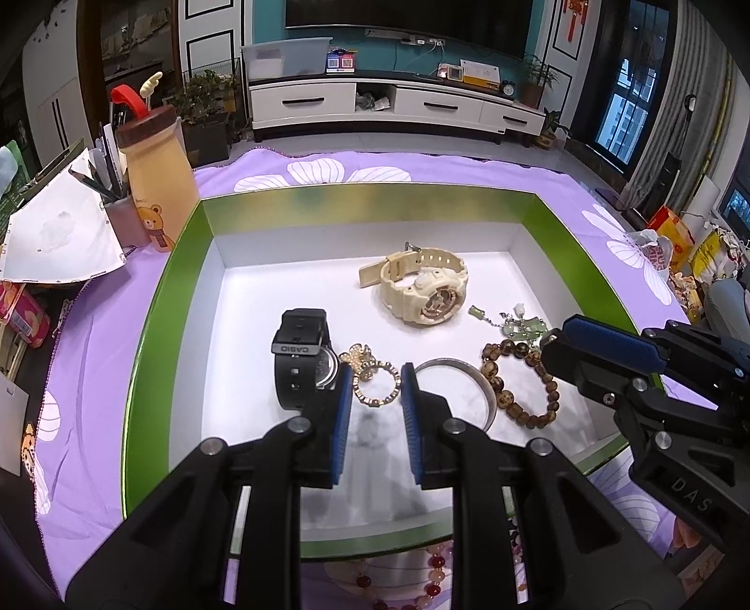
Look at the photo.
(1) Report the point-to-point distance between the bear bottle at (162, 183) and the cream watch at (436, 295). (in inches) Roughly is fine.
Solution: 10in
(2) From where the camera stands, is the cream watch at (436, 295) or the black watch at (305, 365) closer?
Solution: the black watch
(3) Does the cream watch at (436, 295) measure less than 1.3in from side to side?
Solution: no
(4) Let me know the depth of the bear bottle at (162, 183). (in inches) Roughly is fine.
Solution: 8in
